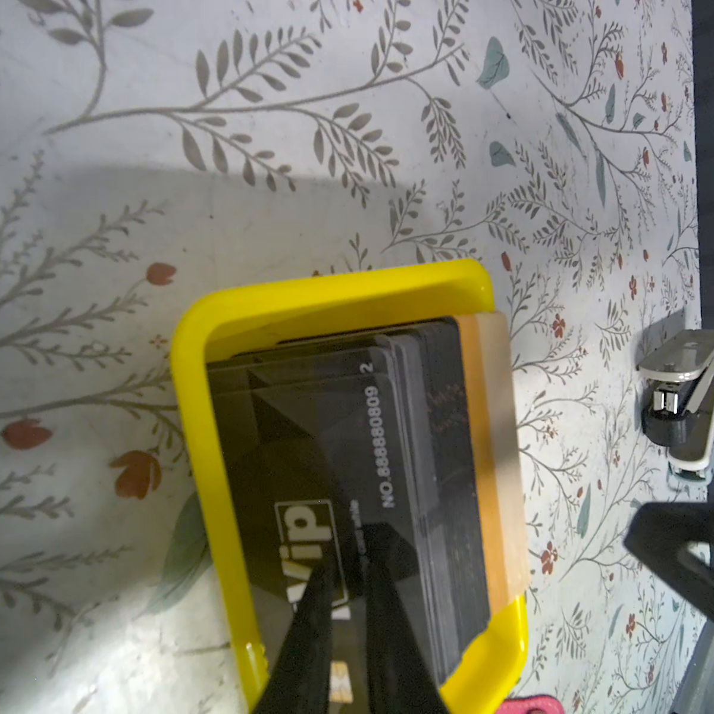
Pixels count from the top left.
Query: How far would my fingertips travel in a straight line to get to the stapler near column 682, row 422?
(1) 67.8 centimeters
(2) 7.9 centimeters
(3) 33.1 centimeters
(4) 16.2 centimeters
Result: 3
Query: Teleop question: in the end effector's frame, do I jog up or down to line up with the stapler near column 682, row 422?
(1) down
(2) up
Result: 1
